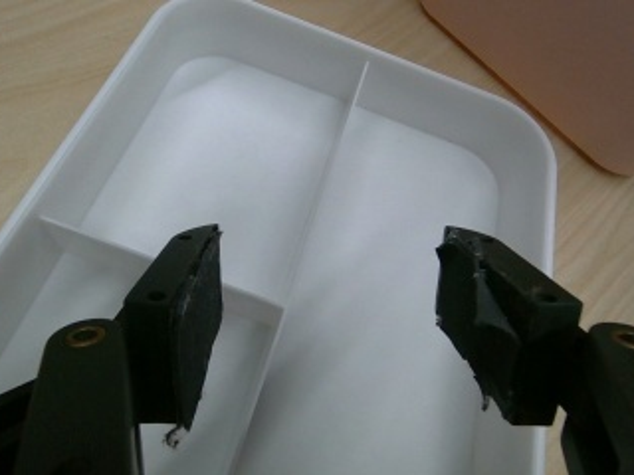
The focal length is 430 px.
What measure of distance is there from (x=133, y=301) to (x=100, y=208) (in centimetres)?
9.7

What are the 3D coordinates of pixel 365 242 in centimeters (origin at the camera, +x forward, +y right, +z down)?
(17.0, 1.9, 0.2)

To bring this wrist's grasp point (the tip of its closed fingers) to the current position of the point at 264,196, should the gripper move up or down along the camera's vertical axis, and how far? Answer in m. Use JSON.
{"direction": "up", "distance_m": 0.023}

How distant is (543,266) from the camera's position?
0.501ft

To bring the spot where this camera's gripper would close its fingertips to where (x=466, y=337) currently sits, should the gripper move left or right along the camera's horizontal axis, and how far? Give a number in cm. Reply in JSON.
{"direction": "right", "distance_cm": 2.6}

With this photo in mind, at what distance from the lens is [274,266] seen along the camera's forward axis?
157 mm

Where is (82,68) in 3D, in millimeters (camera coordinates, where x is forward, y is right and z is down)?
(172, -97, -70)

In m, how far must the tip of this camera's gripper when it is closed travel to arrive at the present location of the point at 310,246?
0.051

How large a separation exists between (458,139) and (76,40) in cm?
17.2

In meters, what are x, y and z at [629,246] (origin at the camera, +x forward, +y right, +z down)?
(0.198, 0.139, 0.004)

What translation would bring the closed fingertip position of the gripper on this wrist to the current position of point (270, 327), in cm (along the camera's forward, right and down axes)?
(3.2, -2.0, 2.3)

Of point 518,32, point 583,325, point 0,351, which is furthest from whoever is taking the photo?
point 518,32

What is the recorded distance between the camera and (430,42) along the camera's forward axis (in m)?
0.223

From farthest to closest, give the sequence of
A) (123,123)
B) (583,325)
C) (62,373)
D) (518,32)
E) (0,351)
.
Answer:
(518,32) > (583,325) > (123,123) > (0,351) > (62,373)

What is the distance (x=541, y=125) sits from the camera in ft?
0.708

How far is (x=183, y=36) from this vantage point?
177 millimetres

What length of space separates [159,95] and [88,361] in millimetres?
140

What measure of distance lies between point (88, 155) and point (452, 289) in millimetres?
119

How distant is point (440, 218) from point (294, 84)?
8.8 centimetres

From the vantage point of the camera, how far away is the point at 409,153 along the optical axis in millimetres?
193

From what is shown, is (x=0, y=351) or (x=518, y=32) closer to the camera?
(x=0, y=351)

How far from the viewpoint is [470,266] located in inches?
3.46

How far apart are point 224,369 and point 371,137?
11.5cm

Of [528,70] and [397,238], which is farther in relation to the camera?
[528,70]

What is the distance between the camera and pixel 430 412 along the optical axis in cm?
14.9

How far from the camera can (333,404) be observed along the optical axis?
142mm
